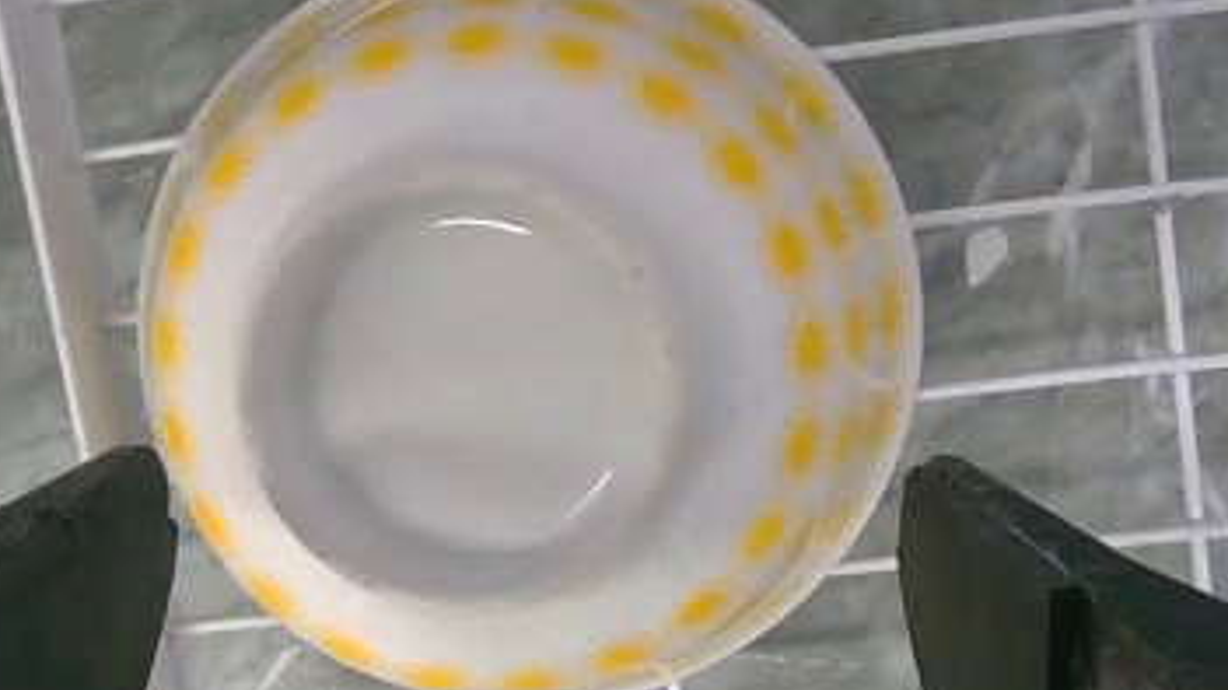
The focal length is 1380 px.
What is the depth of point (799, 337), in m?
0.170
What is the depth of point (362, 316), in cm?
16.5
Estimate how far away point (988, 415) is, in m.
0.259
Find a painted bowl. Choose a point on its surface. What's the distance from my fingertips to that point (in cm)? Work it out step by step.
Where the fingertips would meet: pixel (557, 468), depth ≈ 14.9 cm
Painted bowl: pixel (533, 267), depth ≈ 16.2 cm
Forward = object depth - fingertip depth = 16.2 - 14.9 = 1.3 cm
Right of the fingertips ≈ -0.3 cm
Down from the fingertips ≈ -2.2 cm
Total distance = √(forward² + right² + down²) = √(1.3² + (-0.3)² + (-2.2)²) = 2.6 cm
